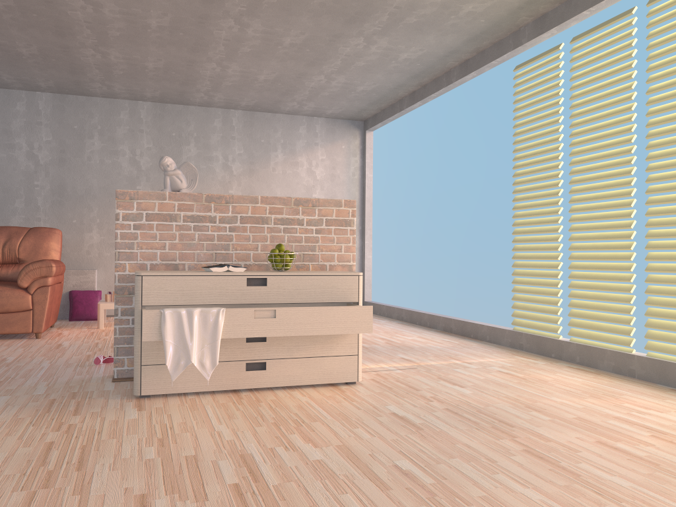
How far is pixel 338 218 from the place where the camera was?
11.9ft

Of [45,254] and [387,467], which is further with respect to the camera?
[45,254]

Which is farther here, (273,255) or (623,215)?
(623,215)

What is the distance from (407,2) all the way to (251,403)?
291 cm

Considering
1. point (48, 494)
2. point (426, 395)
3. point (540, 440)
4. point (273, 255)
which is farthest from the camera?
point (273, 255)

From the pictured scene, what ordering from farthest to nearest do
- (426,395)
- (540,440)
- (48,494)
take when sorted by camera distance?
1. (426,395)
2. (540,440)
3. (48,494)

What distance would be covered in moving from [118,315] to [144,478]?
61.7 inches

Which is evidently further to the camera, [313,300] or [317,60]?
[317,60]

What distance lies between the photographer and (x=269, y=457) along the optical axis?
2.03m

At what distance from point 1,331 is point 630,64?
4.96 meters

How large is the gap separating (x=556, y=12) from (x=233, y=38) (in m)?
2.48

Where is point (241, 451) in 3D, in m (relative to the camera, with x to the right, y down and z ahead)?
(-0.34, 0.70, 2.08)

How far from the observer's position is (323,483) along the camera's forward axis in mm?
1793

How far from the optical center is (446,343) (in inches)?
188

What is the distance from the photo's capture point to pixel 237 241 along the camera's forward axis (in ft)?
11.3

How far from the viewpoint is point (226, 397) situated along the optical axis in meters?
2.89

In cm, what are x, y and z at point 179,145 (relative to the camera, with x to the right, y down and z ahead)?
(-186, -127, 686)

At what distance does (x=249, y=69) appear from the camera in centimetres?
556

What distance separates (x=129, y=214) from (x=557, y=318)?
9.60 feet

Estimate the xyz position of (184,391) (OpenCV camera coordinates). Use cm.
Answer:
(-76, 68, 289)

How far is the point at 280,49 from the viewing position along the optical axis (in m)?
5.00

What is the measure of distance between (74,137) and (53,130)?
0.22 m

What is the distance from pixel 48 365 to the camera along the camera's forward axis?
3.67 metres
